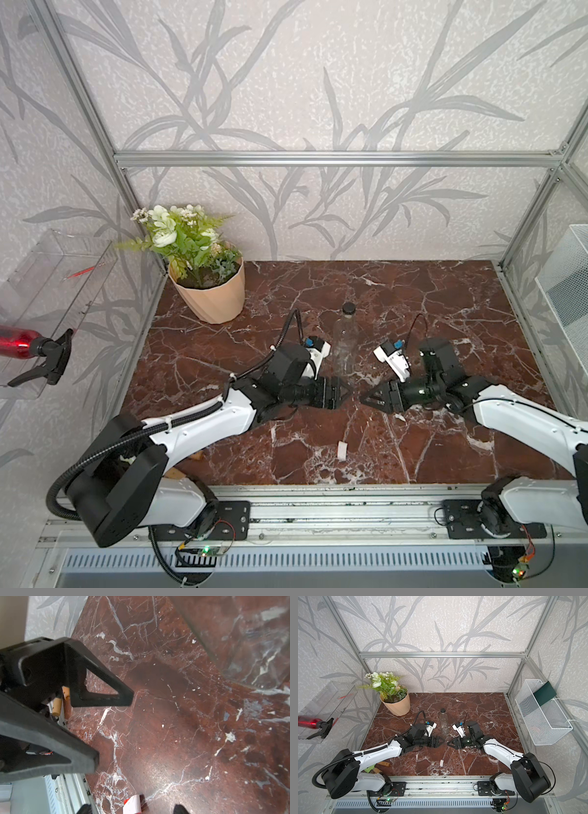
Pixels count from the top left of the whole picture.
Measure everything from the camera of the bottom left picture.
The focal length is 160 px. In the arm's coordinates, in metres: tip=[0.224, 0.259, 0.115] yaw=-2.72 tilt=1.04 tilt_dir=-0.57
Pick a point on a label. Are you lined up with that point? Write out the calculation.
Label: at (131, 809)
Spot straight below the gripper: (203, 798)
Offset right in the picture ≈ -0.099 m
Offset up in the picture ≈ -0.019 m
Picture right, in the arm's axes = (cos(yaw), sin(yaw)) = (cos(-2.72), sin(-2.72)) = (-0.912, -0.409)
Picture up, in the arm's axes = (-sin(yaw), cos(yaw)) = (0.409, -0.912)
Move = offset right * picture right + offset up * picture up = -0.099 * (-0.912, -0.409) + (-0.019) * (0.409, -0.912) = (0.083, 0.058) m
Goal = tip + move = (0.224, 0.259) + (0.083, 0.058) = (0.307, 0.317) m
Length of the move = sqrt(0.083^2 + 0.058^2) = 0.101 m
Lined up (within 0.02 m)? 0.101 >= 0.02, so no
